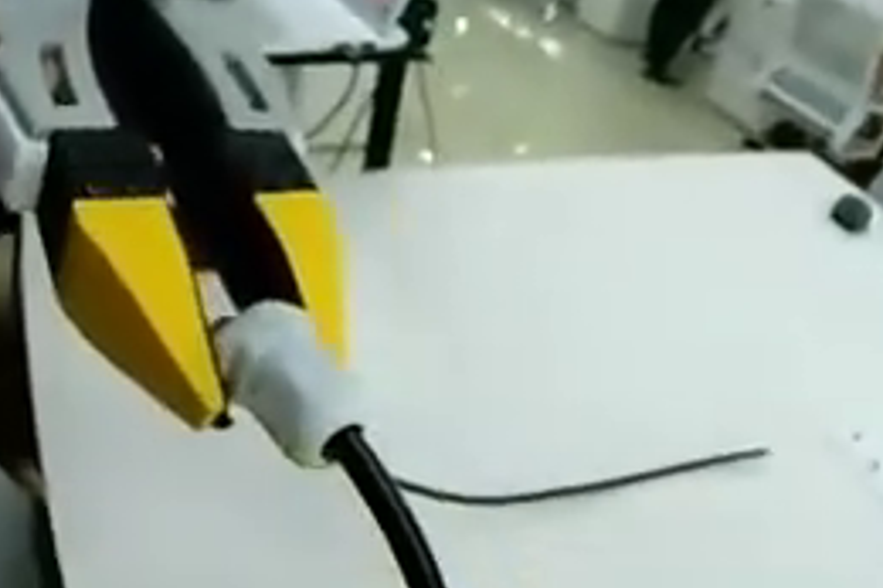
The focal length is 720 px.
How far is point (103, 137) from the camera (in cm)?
14.1
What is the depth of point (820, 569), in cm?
41.7
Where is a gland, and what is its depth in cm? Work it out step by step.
Position in the image: (266, 372)
Edges: (248, 410), (330, 350)
Size in pixels = √((330 - 248)² + (410 - 350)²) = 102 px
Actual size ≈ 1.8 cm
Depth = focal length × actual size / size in pixels = 720 × 1.8 / 102 = 12.7 cm
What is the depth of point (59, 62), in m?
0.151
